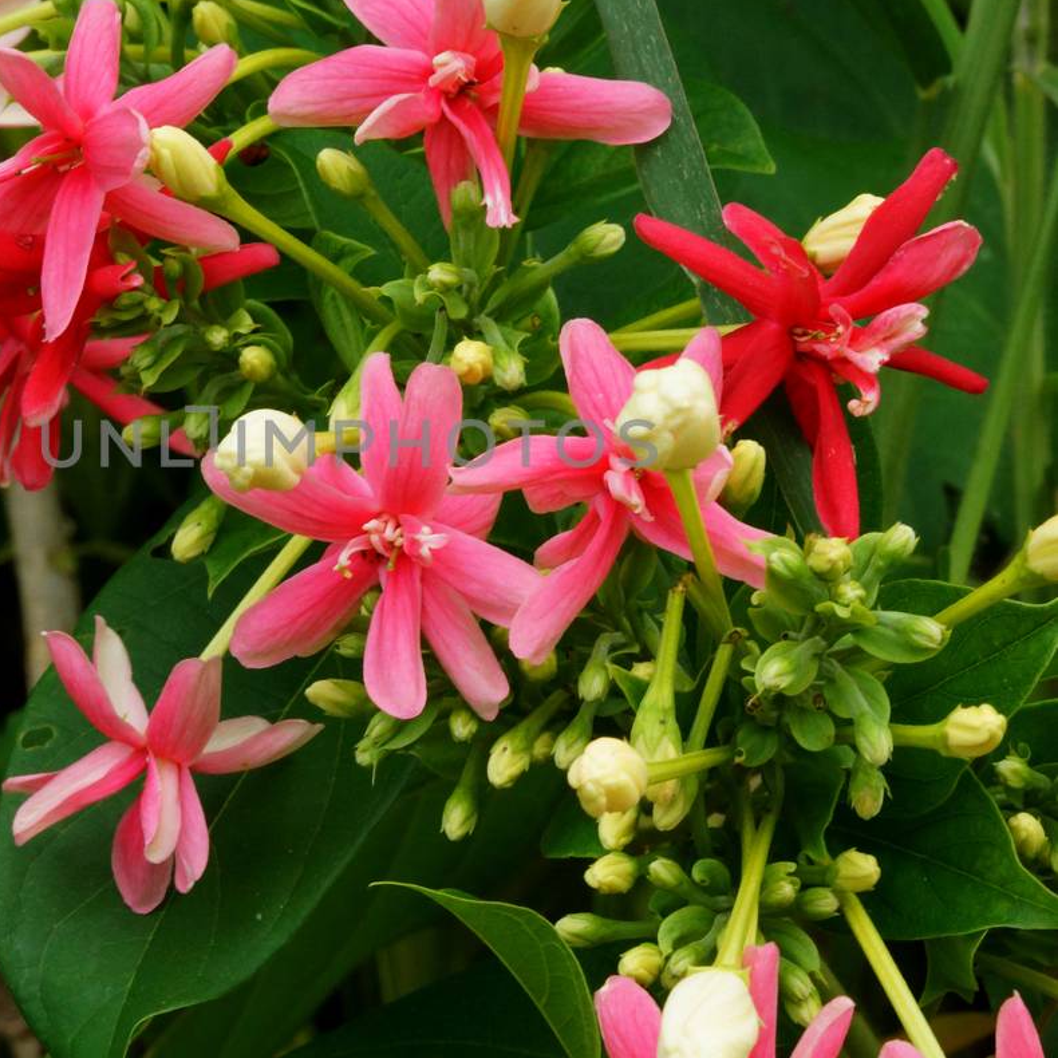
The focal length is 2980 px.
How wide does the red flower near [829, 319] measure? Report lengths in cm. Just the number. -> 3.6
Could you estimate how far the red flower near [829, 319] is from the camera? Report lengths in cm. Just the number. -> 27.3
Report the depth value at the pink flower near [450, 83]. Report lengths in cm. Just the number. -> 27.7
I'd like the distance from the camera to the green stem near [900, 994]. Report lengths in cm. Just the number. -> 25.8
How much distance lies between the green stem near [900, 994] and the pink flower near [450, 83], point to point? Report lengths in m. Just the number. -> 0.092
